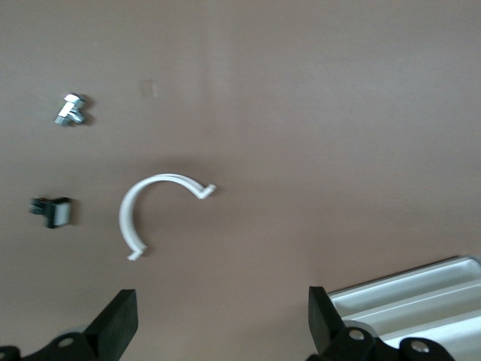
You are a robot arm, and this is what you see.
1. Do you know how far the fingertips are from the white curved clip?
~39.1 cm
